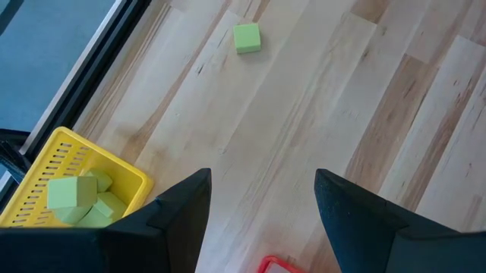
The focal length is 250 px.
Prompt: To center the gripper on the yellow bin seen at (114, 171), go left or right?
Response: left

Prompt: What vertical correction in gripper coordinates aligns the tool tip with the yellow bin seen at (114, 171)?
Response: down by 8.3 cm

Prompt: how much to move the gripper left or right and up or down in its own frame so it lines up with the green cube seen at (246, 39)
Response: left by 0.9 cm; up by 6.8 cm

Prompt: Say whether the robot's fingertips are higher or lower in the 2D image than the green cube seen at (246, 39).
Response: lower

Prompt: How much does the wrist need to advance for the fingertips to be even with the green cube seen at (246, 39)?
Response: ~22.5 cm

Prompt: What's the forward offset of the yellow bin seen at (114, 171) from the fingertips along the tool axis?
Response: ~16.9 cm

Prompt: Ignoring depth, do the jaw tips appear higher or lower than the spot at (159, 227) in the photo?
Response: higher

